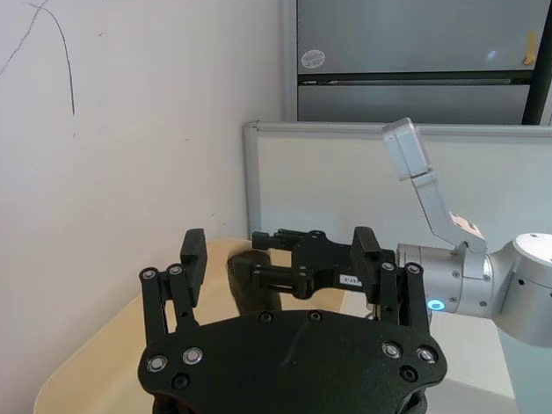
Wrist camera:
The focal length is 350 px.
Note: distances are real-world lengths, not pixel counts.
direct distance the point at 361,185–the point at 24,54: 62.1cm
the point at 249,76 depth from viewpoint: 80.4cm
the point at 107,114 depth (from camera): 43.3cm
